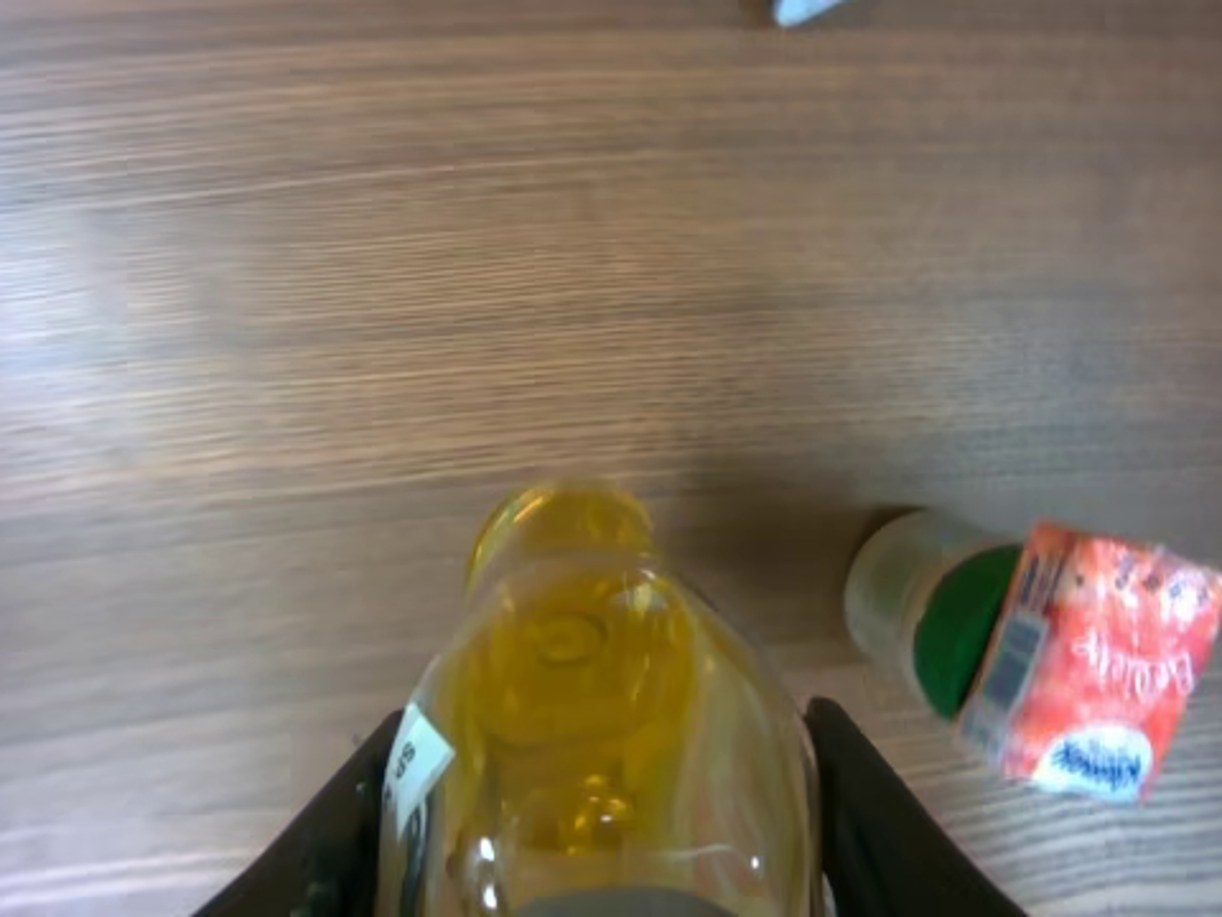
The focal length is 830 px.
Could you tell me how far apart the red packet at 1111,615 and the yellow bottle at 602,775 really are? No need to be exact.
21 centimetres
